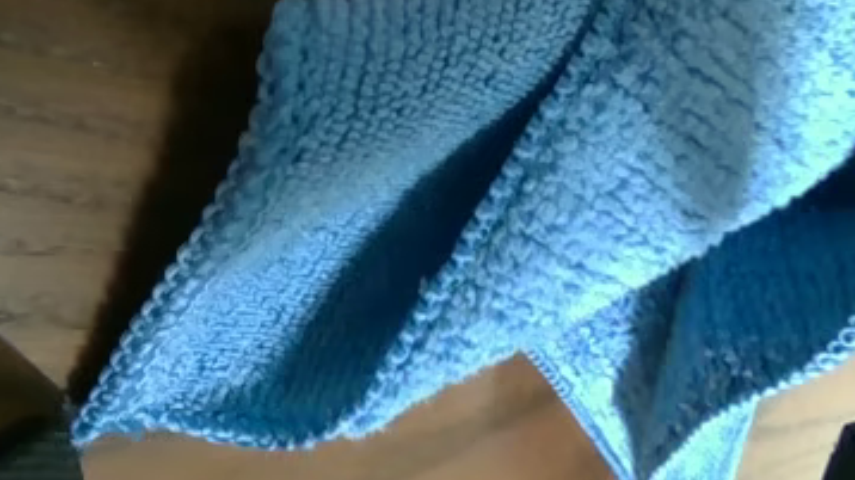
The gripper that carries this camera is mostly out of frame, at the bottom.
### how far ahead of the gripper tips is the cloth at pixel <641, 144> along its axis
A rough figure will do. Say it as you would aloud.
One inch

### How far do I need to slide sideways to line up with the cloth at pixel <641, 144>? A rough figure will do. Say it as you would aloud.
One inch right

